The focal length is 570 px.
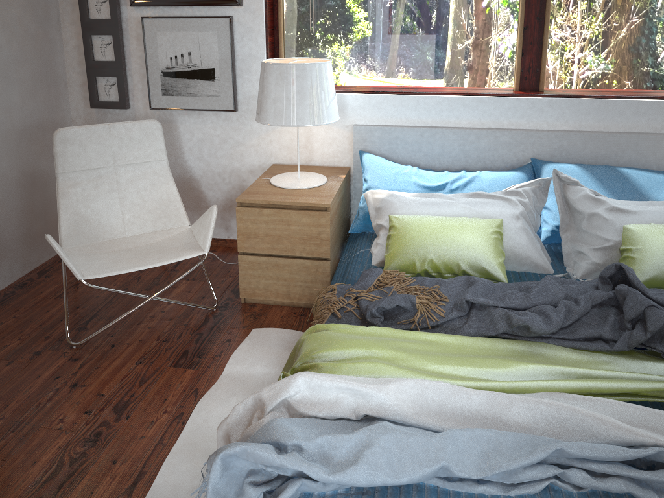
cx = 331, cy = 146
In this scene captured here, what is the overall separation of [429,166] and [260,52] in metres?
1.07

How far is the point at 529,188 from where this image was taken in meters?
2.48

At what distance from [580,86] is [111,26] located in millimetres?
2487

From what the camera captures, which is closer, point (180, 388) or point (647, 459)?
point (647, 459)

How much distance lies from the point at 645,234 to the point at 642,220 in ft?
0.31

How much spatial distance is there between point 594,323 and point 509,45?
161 cm

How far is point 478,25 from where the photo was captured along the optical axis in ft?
9.52

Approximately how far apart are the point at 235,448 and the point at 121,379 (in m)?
1.07

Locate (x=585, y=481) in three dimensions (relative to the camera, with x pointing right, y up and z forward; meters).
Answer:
(0.55, -0.72, 1.22)

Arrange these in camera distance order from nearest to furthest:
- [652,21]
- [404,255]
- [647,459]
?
1. [647,459]
2. [404,255]
3. [652,21]

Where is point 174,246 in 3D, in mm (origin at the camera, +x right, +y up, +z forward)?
(-703, -449, 2528)

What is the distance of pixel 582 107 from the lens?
2.77 metres

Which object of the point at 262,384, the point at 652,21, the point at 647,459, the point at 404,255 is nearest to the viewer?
the point at 647,459

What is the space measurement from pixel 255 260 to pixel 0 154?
1358 millimetres

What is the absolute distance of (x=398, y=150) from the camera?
2.94 metres

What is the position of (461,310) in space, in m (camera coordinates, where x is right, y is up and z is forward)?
(0.41, -0.52, 1.80)

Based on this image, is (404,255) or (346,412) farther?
(404,255)

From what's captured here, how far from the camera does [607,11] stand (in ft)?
9.12

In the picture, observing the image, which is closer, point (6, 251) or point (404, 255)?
point (404, 255)

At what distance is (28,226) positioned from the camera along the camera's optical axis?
2955mm

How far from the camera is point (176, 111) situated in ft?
10.3

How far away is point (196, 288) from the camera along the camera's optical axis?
2787mm

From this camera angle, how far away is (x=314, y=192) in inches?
102
